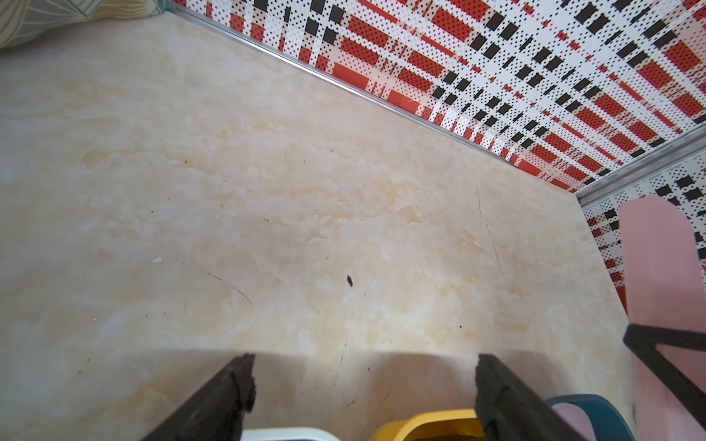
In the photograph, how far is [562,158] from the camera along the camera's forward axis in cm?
59.8

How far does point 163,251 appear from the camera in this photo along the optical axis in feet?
0.782

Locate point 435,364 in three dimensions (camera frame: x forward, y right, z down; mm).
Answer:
(293, 94, 153)

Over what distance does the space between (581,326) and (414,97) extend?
48.3 centimetres

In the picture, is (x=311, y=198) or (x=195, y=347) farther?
(x=311, y=198)

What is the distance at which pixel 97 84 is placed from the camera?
27.8 cm

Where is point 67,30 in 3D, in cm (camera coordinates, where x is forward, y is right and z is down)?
(28.9, -30.0, -18.8)

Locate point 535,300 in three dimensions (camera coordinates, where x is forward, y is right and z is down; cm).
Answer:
(40.7, 29.2, 11.9)

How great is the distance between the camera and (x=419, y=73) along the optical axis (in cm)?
47.8

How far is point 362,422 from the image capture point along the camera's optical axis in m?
0.242

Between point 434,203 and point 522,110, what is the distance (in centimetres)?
30.3

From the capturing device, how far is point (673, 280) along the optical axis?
0.186 metres

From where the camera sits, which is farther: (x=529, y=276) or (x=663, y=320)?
(x=529, y=276)

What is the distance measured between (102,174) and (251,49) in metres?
0.256

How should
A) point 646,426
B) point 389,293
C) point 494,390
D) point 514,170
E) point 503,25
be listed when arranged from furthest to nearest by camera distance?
point 514,170
point 503,25
point 389,293
point 646,426
point 494,390

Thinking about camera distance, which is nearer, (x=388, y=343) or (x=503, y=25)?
(x=388, y=343)

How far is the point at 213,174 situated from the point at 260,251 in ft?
0.310

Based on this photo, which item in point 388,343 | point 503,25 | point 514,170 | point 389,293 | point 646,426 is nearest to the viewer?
point 646,426

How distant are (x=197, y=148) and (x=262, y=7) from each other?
0.852 ft

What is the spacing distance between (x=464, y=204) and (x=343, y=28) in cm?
33.4

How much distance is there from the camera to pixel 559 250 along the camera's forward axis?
1.643ft

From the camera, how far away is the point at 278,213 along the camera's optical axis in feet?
0.977

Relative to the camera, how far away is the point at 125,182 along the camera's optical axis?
25.0cm
